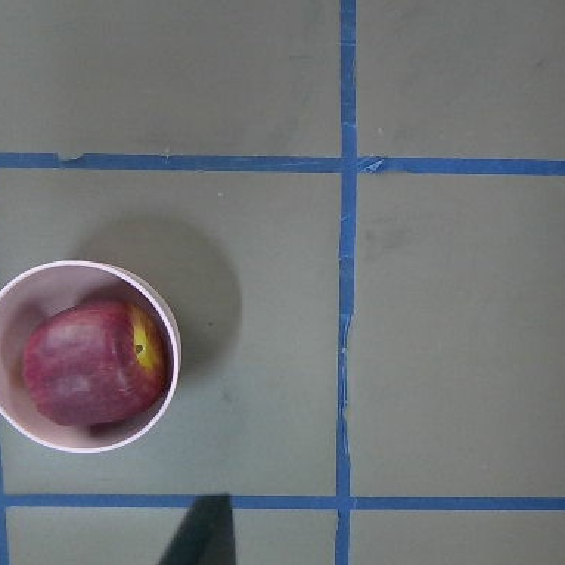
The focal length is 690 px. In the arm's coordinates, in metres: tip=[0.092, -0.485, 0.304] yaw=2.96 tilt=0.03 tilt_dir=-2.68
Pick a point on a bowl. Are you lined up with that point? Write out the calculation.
Bowl: at (2, 407)
Where the gripper would land: (397, 308)
Error right in the picture ~ -0.241 m
Error up in the picture ~ -0.045 m
Picture right, in the arm's axes = (cos(yaw), sin(yaw)) = (cos(2.96), sin(2.96)) = (-0.984, 0.181)
Picture up, in the arm's axes = (-sin(yaw), cos(yaw)) = (-0.181, -0.984)
Move = error right * picture right + error up * picture up = -0.241 * (-0.984, 0.181) + (-0.045) * (-0.181, -0.984) = (0.245, 0.001) m
Goal = tip + move = (0.092, -0.485) + (0.245, 0.001) = (0.337, -0.484) m
Distance to move = sqrt(0.245**2 + 0.001**2) = 0.245 m
Lined up (within 0.02 m)? 0.245 >= 0.02, so no
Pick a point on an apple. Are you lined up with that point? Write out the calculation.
Apple: at (84, 360)
Where the gripper would land: (397, 308)
Error right in the picture ~ -0.180 m
Error up in the picture ~ -0.014 m
Picture right, in the arm's axes = (cos(yaw), sin(yaw)) = (cos(2.96), sin(2.96)) = (-0.984, 0.181)
Picture up, in the arm's axes = (-sin(yaw), cos(yaw)) = (-0.181, -0.984)
Move = error right * picture right + error up * picture up = -0.180 * (-0.984, 0.181) + (-0.014) * (-0.181, -0.984) = (0.180, -0.019) m
Goal = tip + move = (0.092, -0.485) + (0.180, -0.019) = (0.272, -0.504) m
Distance to move = sqrt(0.180**2 + (-0.019)**2) = 0.181 m
Lined up (within 0.02 m)? 0.181 >= 0.02, so no
